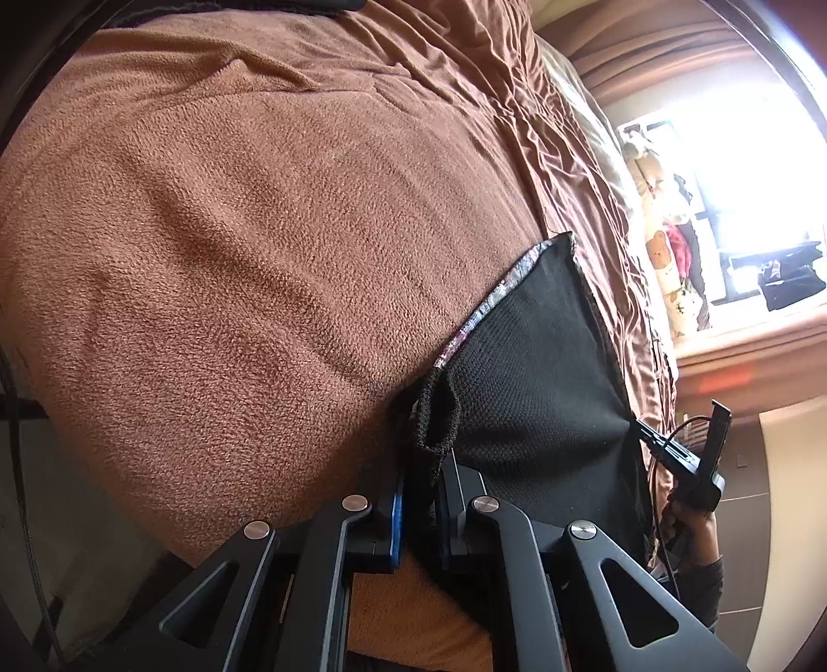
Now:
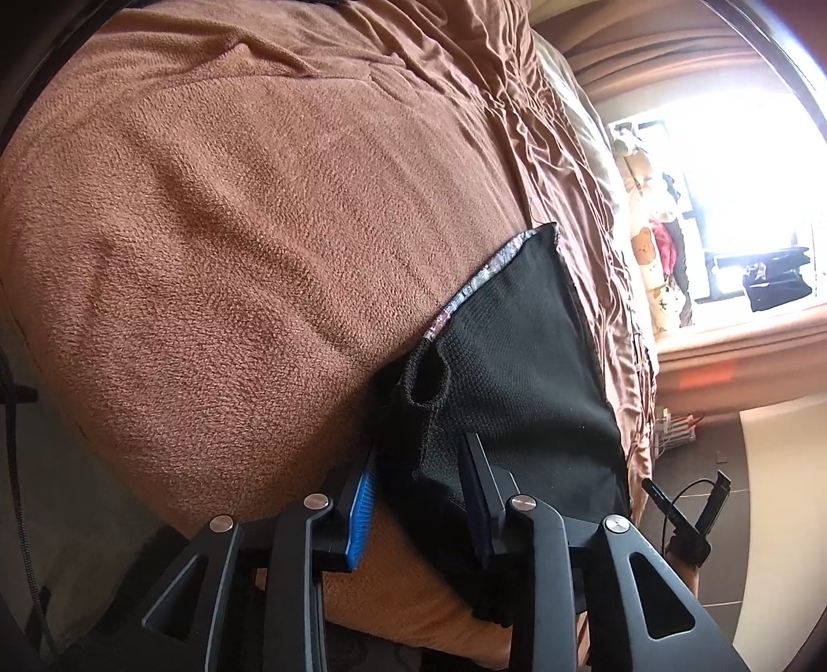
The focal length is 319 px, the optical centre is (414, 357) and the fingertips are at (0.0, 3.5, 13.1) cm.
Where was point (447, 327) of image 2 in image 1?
[463, 350]
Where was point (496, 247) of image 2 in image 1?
[512, 261]
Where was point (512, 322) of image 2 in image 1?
[532, 339]
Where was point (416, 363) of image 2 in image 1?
[428, 396]
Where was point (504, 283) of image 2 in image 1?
[522, 298]
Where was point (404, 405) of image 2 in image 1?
[415, 445]
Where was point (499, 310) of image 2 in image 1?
[518, 327]
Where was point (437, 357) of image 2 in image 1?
[447, 388]
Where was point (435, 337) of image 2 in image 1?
[446, 365]
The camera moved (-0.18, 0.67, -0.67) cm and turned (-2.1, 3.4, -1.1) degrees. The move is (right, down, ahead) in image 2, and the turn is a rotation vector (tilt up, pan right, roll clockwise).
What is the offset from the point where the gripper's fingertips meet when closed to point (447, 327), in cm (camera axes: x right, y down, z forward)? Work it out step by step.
In image 1: (463, 350)
Lens distortion: small
Corrected for the turn = (463, 350) rotated by (2.1, -3.4, 1.1) degrees = (444, 339)
Parallax in y = 339 - 327 = 12 px
Pixels from centre = 339 - 357 = -18 px
Depth = (focal length × move down - pixels from centre × move ahead) / parallax = (319 × 0.67 - (-18) × (-0.67)) / 12 = (213.73 - 12.06) / 12 = 201.67 / 12 = 16.8 cm
Right of the camera = (x - centre x) × depth / focal length = (447 - 414) × 16.8 / 319 = 1.7 cm
Down from the camera = (y - centre y) × depth / focal length = (327 - 357) × 16.8 / 319 = -1.6 cm
From the fingertips = (right, down, depth) - fingertips = (1.7, -1.6, 16.8) - (0.0, 3.5, 13.1) = (1.7, -5.1, 3.7) cm
Between the fingers? no
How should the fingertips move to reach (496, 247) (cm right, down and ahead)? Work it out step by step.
In image 1: (512, 261)
Lens distortion: small
Corrected for the turn = (512, 261) rotated by (2.1, -3.4, 1.1) degrees = (495, 252)
Parallax in y = 252 - 247 = 5 px, too small to triangulate
Estimated depth ≈ 24.0 cm
Right of the camera ≈ 6.6 cm
Down from the camera ≈ -8.9 cm
From the fingertips = (right, down, depth) - fingertips = (6.6, -8.9, 24.0) - (0.0, 3.5, 13.1) = (6.6, -12.4, 10.9) cm
Between the fingers? no
